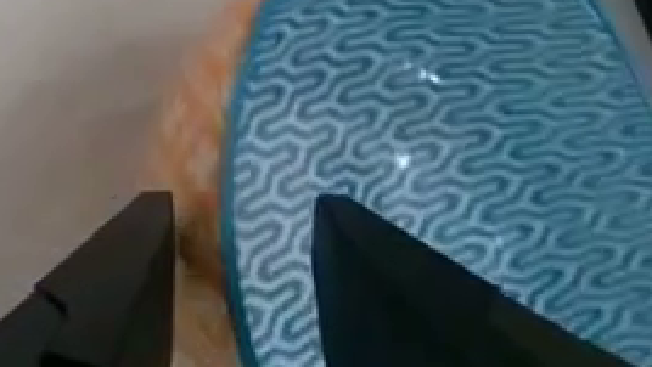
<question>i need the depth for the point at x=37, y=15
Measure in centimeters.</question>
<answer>From where the picture was taken, the point at x=37, y=15 is about 16.2 cm away.</answer>
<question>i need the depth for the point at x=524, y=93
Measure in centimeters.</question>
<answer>From where the picture was taken, the point at x=524, y=93 is about 18.8 cm away.</answer>
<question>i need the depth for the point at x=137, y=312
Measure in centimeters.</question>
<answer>From where the picture was taken, the point at x=137, y=312 is about 7.1 cm away.</answer>
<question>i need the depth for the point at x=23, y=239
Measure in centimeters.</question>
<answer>From where the picture was taken, the point at x=23, y=239 is about 15.3 cm away.</answer>
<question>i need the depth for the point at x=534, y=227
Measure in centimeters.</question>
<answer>From where the picture was taken, the point at x=534, y=227 is about 18.8 cm away.</answer>
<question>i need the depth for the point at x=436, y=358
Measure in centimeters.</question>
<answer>From where the picture was taken, the point at x=436, y=358 is about 7.0 cm away.</answer>
